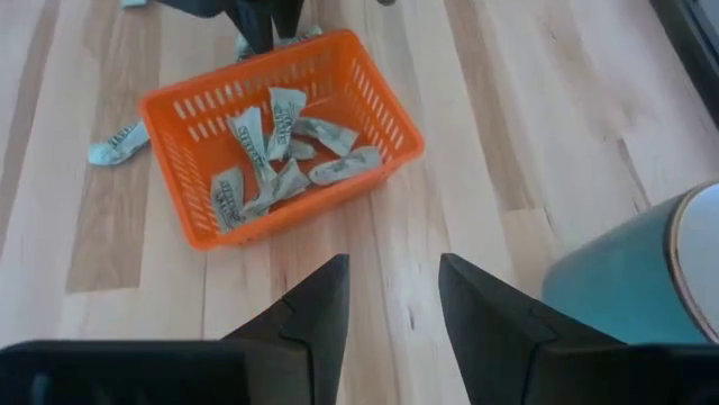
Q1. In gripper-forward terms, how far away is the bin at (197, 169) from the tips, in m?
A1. Approx. 0.160 m.

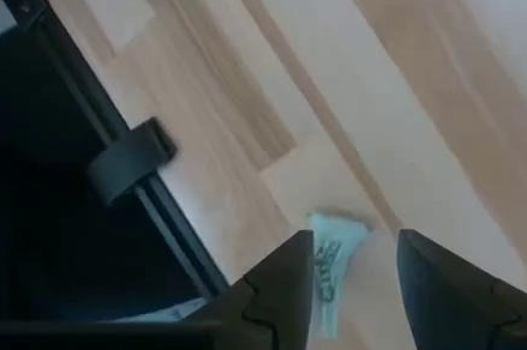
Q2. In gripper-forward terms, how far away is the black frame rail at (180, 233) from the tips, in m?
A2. Approx. 0.105 m.

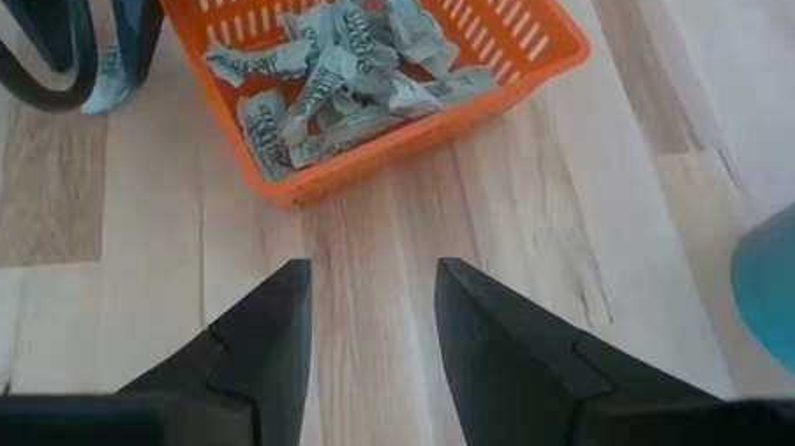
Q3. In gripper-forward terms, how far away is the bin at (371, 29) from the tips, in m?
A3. Approx. 0.188 m.

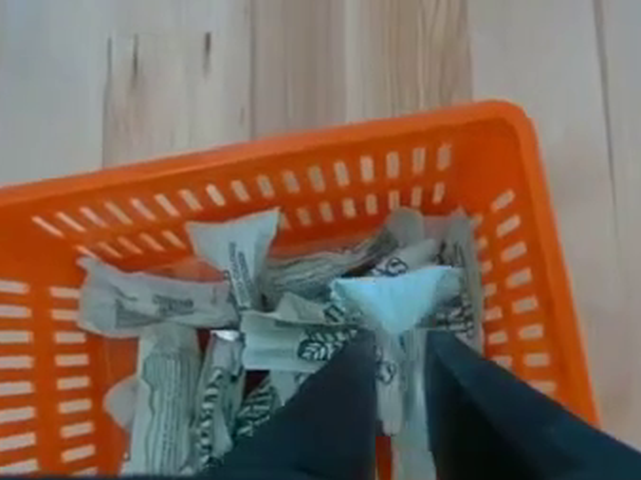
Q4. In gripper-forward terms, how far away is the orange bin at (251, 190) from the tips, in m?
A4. Approx. 0.065 m.

